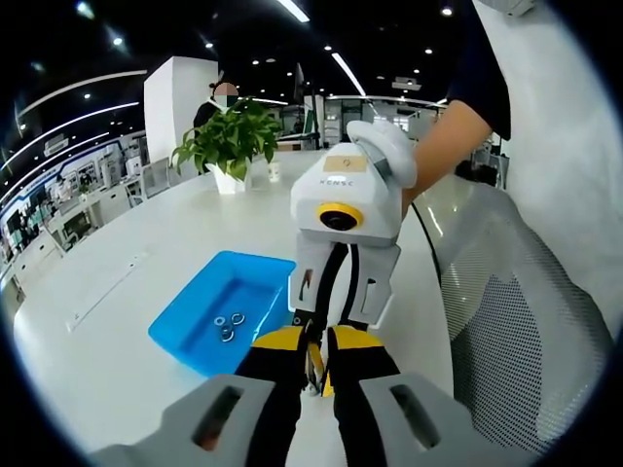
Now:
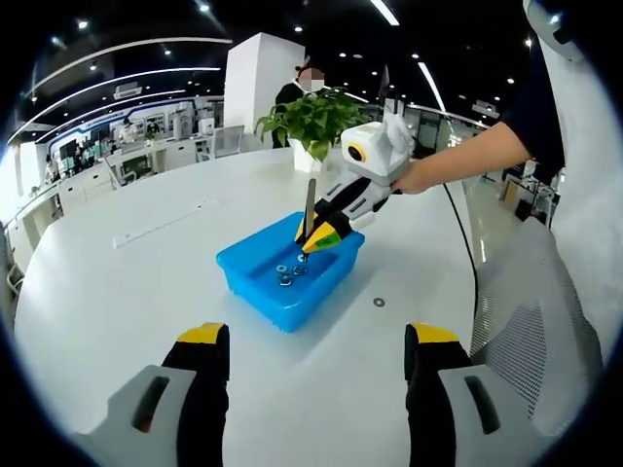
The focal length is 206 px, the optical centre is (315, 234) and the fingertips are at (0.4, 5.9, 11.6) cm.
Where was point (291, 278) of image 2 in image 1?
[232, 330]
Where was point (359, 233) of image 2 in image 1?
[291, 261]
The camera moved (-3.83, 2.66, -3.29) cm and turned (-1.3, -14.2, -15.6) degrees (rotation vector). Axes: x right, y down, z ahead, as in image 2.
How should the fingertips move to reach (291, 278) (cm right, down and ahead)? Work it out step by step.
Match in image 1: (232, 330)
Lens distortion: too large to triangulate
Depth ≈ 26.7 cm
Right of the camera ≈ -3.2 cm
Down from the camera ≈ 5.9 cm
From the fingertips = (right, down, depth) - fingertips = (-3.2, 5.9, 26.7) - (0.4, 5.9, 11.6) = (-3.6, 0.0, 15.1) cm
Would closing now pinch that exact spot? no
